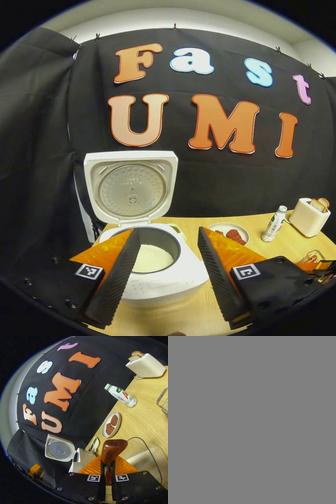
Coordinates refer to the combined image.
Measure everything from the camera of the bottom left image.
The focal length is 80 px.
* **measured distance the brown wooden spoon at (x=112, y=448) to the cooker at (x=59, y=450):** 0.588 m
* **measured distance the small white bottle at (x=121, y=395) to the wooden table at (x=162, y=433):** 0.271 m
* **measured distance the point at (x=48, y=428) to the point at (x=77, y=369):** 0.809 m
* **measured distance the point at (x=66, y=403) to the point at (x=77, y=398):** 0.130 m
* **measured distance the point at (x=145, y=428) to the point at (x=127, y=420):** 0.145 m
* **deeper object, the wooden table at (x=162, y=433) vs the small white bottle at (x=121, y=395):** The small white bottle
